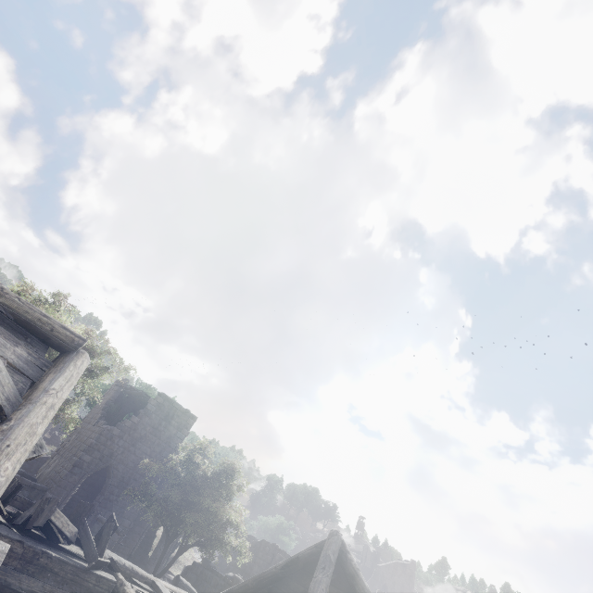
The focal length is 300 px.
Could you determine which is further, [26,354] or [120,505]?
[120,505]

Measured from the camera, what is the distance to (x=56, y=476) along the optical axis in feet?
64.3

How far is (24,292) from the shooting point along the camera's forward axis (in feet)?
33.0

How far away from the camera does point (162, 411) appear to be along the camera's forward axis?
24047 millimetres

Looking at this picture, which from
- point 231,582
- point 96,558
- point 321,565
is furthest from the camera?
point 231,582

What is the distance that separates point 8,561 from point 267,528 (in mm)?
92759

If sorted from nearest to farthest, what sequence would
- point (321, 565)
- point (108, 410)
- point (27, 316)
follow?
point (27, 316)
point (321, 565)
point (108, 410)

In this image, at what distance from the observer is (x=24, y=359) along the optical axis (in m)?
4.64

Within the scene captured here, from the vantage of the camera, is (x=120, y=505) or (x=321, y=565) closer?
(x=321, y=565)

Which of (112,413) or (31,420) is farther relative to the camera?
(112,413)

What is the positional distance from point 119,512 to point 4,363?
23.3 metres

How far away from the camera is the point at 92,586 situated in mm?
6695

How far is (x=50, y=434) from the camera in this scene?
48.8 metres

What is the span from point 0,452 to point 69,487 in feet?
73.2

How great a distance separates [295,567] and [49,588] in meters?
6.57

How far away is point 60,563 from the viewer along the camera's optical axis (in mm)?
6398

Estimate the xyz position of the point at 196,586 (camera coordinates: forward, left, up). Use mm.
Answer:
(15414, 5178, -15053)

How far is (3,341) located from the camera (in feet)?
14.7

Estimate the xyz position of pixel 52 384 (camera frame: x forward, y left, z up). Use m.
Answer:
(4.41, 3.63, -1.32)

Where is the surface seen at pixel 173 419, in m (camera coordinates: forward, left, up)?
(24.56, 10.17, -10.17)

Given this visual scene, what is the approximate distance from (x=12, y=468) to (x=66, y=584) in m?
5.87

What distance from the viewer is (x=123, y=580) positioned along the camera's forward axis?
24.0 ft

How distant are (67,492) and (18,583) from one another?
56.4ft
